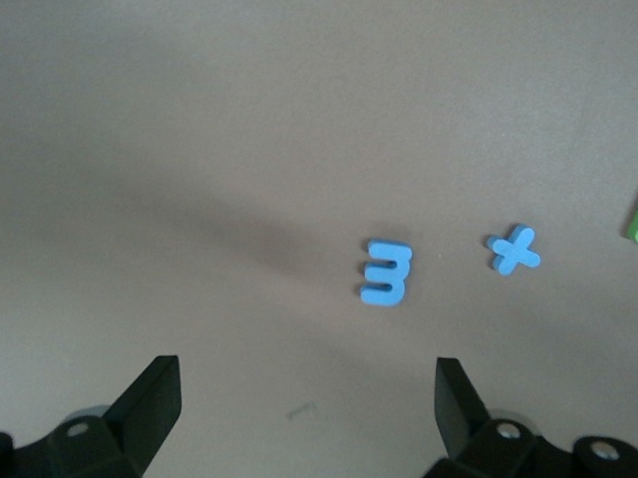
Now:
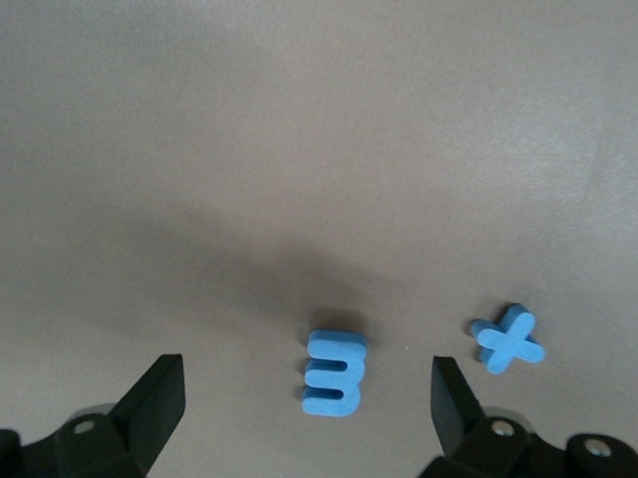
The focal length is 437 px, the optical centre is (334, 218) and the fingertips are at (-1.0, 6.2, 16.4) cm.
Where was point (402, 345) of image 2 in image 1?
[436, 252]
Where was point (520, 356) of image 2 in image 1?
[523, 261]
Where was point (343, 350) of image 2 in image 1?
[395, 252]
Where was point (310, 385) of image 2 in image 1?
[368, 280]
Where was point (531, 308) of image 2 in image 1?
[531, 227]
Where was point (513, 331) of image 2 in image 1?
[518, 242]
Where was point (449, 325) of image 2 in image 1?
[471, 239]
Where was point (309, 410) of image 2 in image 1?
[366, 300]
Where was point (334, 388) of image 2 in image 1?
[386, 282]
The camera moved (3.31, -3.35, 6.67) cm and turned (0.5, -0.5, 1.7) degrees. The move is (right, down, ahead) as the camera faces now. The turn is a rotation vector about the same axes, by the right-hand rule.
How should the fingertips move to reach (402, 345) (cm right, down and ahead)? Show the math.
In image 1: (436, 252)
Lens distortion: small
Without the rotation = (436, 252) rotated by (-0.5, 0.5, -1.7) degrees = (441, 253)
Disparity in y = 253 − 345 = -92 px
Pixels from centre = 253 − 218 = 35 px
Depth = (focal length × move down − pixels from centre × move ahead) ÷ disparity = (437 × (-3.35) − 35 × 6.67) ÷ (-92) = (-1463.95 − 233.45) ÷ (-92) = -1697.4 ÷ (-92) = 18.4 cm
Right of the camera = (x − centre x) × depth ÷ focal length = (402 − 334) × 18.4 ÷ 437 = 2.9 cm
Down from the camera = (y − centre y) × depth ÷ focal length = (345 − 218) × 18.4 ÷ 437 = 5.3 cm
From the fingertips = (right, down, depth) − fingertips = (2.9, 5.3, 18.4) − (-1.0, 6.2, 16.4) = (3.9, -0.9, 2.0) cm
Between the fingers? no
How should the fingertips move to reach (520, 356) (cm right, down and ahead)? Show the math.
In image 1: (523, 261)
Lens distortion: small
Without the rotation = (523, 261) rotated by (-0.5, 0.5, -1.7) degrees = (529, 259)
Disparity in y = 259 − 356 = -97 px
Pixels from centre = 259 − 218 = 41 px
Depth = (focal length × move down − pixels from centre × move ahead) ÷ disparity = (437 × (-3.35) − 41 × 6.67) ÷ (-97) = (-1463.95 − 273.47) ÷ (-97) = -1737.42 ÷ (-97) = 17.9 cm
Right of the camera = (x − centre x) × depth ÷ focal length = (520 − 334) × 17.9 ÷ 437 = 7.6 cm
Down from the camera = (y − centre y) × depth ÷ focal length = (356 − 218) × 17.9 ÷ 437 = 5.7 cm
From the fingertips = (right, down, depth) − fingertips = (7.6, 5.7, 17.9) − (-1.0, 6.2, 16.4) = (8.6, -0.5, 1.5) cm
Between the fingers? no
